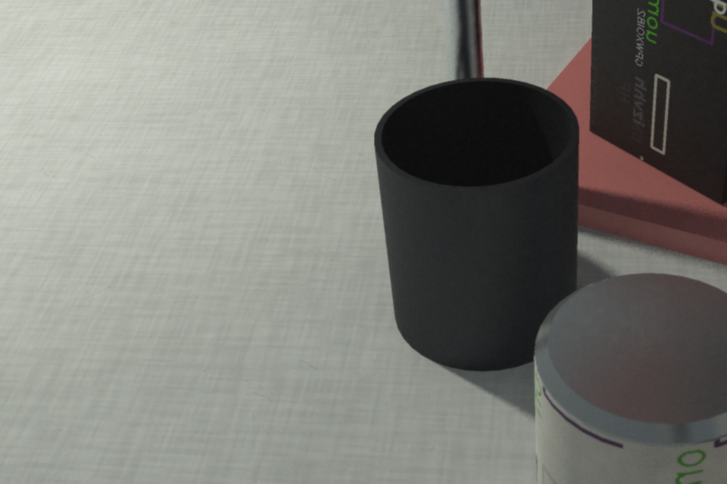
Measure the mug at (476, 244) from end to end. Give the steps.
True size ≈ 12.8 cm
Endpoints: (476, 78), (476, 370)
Size in pixels = 370 - 78 = 292 px
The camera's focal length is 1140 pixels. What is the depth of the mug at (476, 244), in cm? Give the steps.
Depth = focal length × true size / size in pixels = 1140 × 12.8 / 292 = 50.0 cm
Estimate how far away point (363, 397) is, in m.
0.497
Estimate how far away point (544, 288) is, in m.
0.480
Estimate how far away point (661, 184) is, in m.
0.570
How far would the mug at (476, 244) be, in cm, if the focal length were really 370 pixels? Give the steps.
Depth = focal length × true size / size in pixels = 370 × 12.8 / 292 = 16.2 cm
